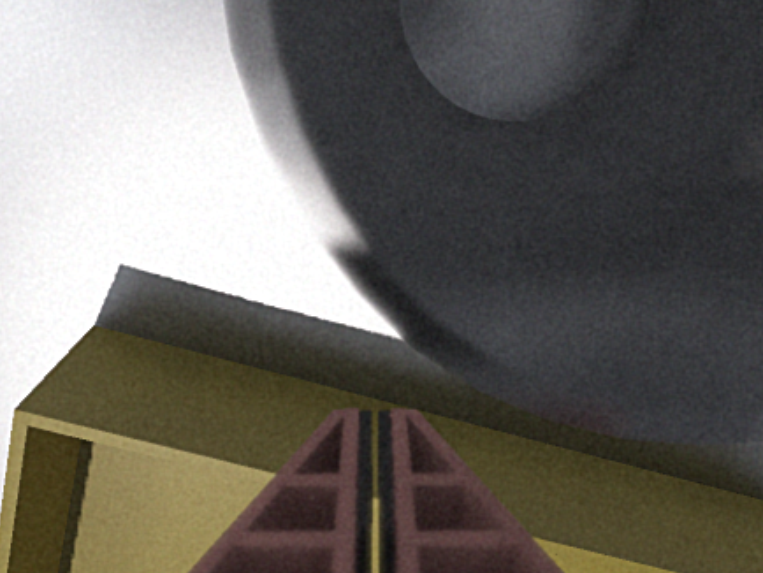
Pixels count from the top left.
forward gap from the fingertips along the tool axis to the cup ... 2 inches.
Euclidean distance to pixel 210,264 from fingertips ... 3 inches.
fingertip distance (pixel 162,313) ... 3 inches.
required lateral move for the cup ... Right.
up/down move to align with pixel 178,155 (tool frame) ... 1 inch up.
